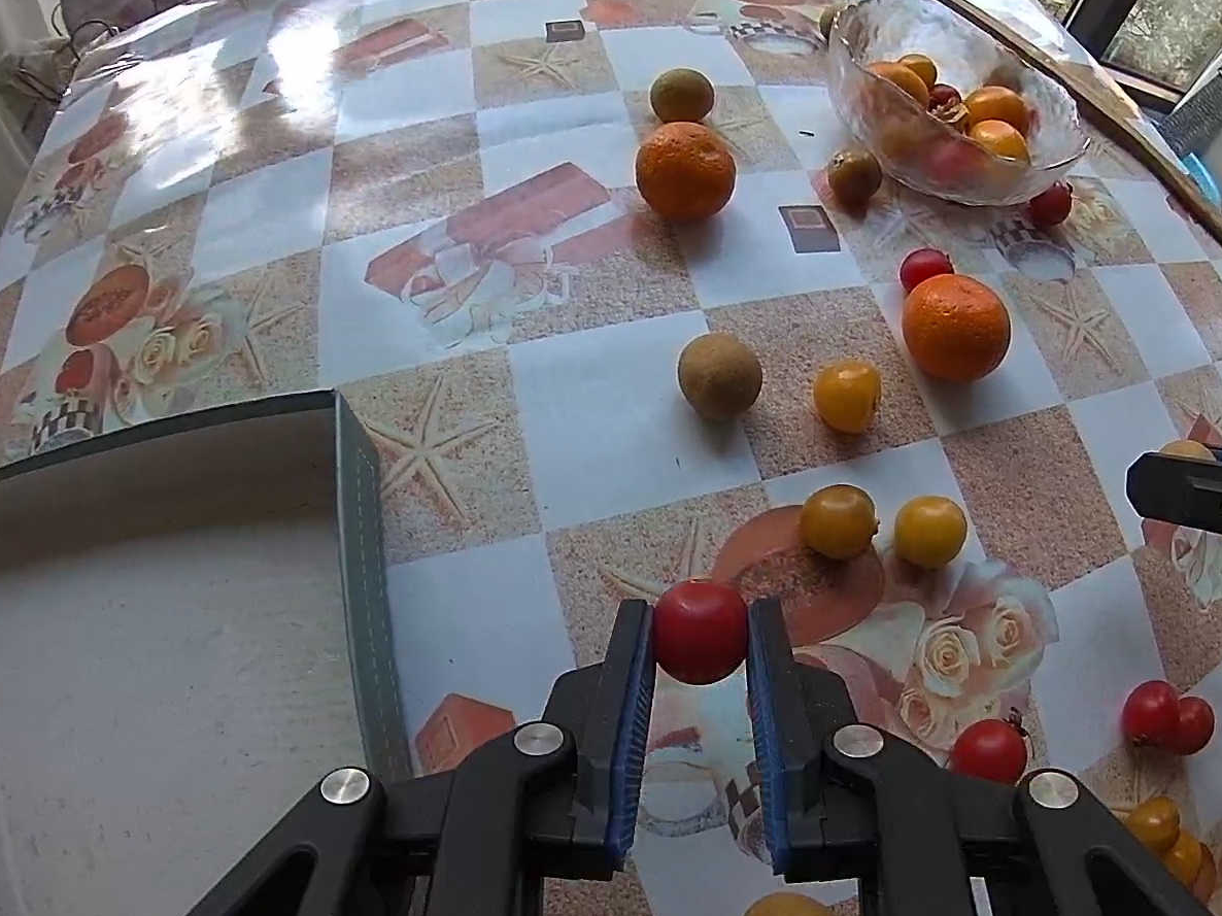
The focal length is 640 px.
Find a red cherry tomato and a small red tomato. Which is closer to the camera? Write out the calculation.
Red cherry tomato: pixel (1150, 715), depth ≈ 15.9 cm
Small red tomato: pixel (698, 622), depth ≈ 11.3 cm
Comparison: 11.3 < 15.9
Closer to the camera: small red tomato
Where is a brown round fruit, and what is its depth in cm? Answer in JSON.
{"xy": [681, 97], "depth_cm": 23.3}
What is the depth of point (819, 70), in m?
0.283
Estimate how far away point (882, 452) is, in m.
0.200
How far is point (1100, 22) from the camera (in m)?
0.961
